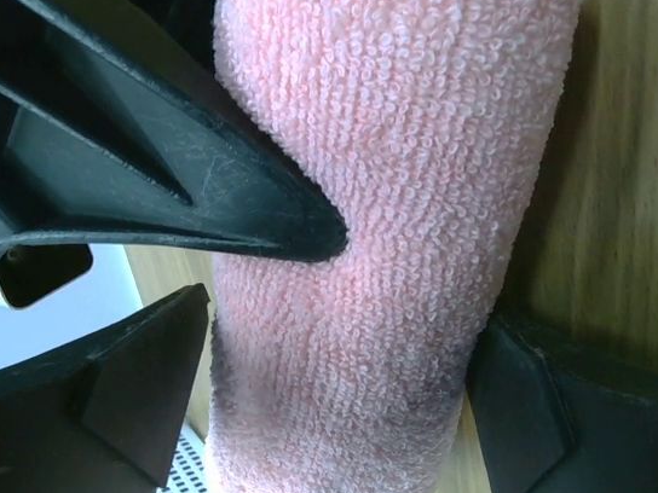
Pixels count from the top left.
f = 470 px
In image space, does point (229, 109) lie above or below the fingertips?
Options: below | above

above

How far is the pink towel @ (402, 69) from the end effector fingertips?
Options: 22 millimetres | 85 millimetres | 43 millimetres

85 millimetres

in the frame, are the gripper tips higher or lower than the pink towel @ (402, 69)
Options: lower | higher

lower

